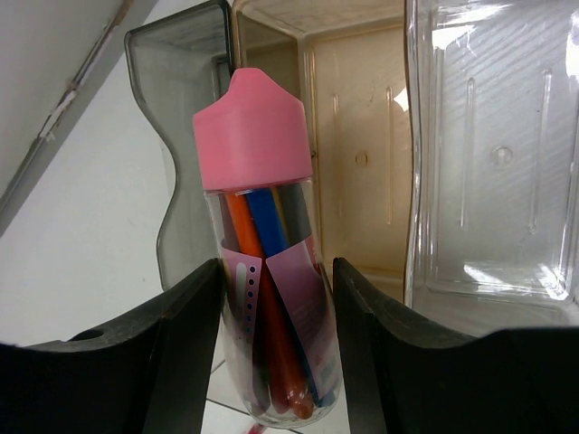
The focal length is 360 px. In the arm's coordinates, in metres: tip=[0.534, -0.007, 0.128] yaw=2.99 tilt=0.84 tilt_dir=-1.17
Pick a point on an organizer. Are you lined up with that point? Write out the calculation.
Organizer: at (495, 63)
Going straight down, the gripper lands at: (278, 265)
Error right in the image ≈ 0.071 m
Error up in the image ≈ 0.088 m
Image right, in the arm's axes = (cos(yaw), sin(yaw)) = (cos(2.99), sin(2.99)) = (-0.989, 0.151)
Image up, in the arm's axes = (-sin(yaw), cos(yaw)) = (-0.151, -0.989)
Move = error right * image right + error up * image up = 0.071 * (-0.989, 0.151) + 0.088 * (-0.151, -0.989) = (-0.084, -0.076) m
Target = tip + move = (0.534, -0.007) + (-0.084, -0.076) = (0.450, -0.083) m
Distance to move = sqrt((-0.084)^2 + (-0.076)^2) = 0.113 m
Lined up (within 0.02 m)? 0.113 >= 0.02, so no
